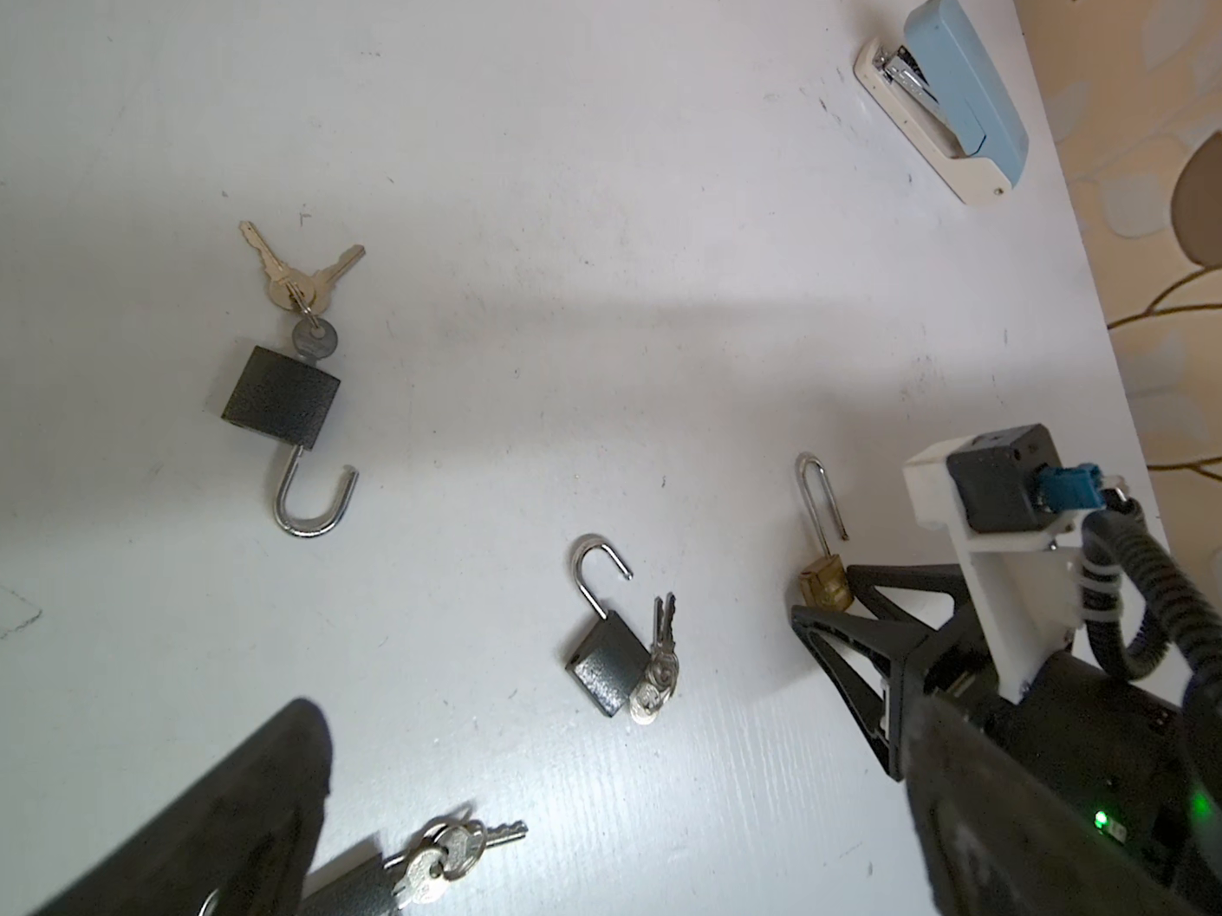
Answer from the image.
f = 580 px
Operator: Longest side of the stapler — how long?
a) 6 cm
b) 14 cm
Robot: b) 14 cm
Operator: i need the depth for the stapler
a) 23 cm
b) 42 cm
Robot: b) 42 cm
Operator: At what distance from the camera does the brass padlock seen at (826,594) appear?
a) 32 cm
b) 7 cm
c) 67 cm
d) 15 cm
Robot: a) 32 cm
Operator: Can you tell how far the dark padlock seen at (607,666) is from the camera?
a) 15 cm
b) 44 cm
c) 9 cm
d) 26 cm
Robot: d) 26 cm
